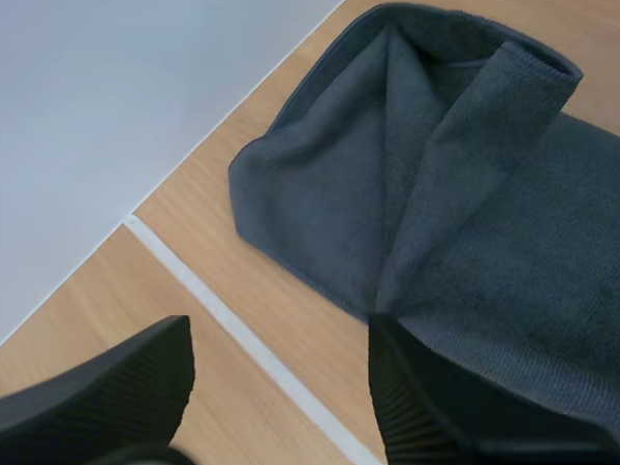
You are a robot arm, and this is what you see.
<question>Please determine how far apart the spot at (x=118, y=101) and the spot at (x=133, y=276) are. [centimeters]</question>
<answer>~13.4 centimeters</answer>
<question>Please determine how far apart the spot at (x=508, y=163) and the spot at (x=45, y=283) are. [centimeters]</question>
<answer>~34.1 centimeters</answer>
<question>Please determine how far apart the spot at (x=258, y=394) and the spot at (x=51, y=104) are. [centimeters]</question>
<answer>~21.7 centimeters</answer>
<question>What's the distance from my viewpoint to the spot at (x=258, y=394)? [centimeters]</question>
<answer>~27.2 centimeters</answer>
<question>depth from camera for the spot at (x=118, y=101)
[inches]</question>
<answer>~10.2 inches</answer>
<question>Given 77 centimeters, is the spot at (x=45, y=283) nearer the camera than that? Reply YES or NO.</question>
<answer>YES</answer>
